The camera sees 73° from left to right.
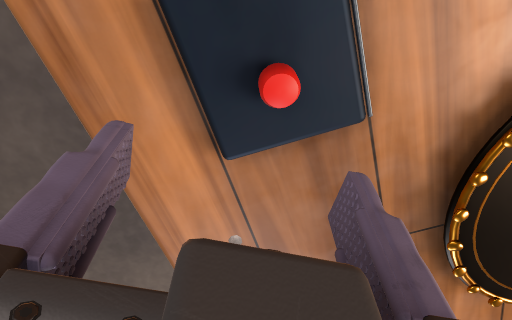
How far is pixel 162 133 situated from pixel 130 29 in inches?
3.00

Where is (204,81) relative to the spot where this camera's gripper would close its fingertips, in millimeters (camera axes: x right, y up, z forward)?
(-26, 57, 69)

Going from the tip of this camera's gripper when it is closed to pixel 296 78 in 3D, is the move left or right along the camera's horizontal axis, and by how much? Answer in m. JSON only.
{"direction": "right", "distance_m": 0.033}

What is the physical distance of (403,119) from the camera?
0.884 feet

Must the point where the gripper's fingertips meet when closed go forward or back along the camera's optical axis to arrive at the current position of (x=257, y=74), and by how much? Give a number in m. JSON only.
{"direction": "forward", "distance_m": 0.068}

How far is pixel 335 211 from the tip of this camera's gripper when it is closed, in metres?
0.05

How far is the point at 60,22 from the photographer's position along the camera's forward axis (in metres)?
0.22

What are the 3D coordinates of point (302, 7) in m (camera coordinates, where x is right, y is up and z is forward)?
(0.028, 0.091, 0.207)

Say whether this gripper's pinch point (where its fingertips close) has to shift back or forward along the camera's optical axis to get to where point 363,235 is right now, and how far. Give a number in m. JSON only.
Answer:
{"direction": "back", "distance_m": 0.034}

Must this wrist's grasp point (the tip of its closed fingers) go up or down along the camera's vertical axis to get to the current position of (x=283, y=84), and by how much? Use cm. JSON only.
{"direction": "up", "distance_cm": 5.2}

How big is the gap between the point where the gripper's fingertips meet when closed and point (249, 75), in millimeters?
92

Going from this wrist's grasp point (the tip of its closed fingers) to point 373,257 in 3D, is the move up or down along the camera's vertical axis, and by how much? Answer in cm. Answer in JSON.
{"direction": "down", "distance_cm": 2.6}

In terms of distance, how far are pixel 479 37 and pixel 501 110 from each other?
6.6 centimetres

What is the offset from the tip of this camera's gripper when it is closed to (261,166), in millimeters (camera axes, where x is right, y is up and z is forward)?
(12, 1, 127)

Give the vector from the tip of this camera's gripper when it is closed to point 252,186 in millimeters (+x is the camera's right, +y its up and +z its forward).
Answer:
(5, -16, 137)

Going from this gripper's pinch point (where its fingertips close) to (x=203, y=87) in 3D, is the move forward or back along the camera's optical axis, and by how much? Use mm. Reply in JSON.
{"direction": "forward", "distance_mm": 71}

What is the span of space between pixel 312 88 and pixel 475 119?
0.462 feet

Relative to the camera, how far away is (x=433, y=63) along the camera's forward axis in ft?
0.81

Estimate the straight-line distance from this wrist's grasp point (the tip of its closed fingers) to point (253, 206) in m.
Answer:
0.15

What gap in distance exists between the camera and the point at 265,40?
0.22m
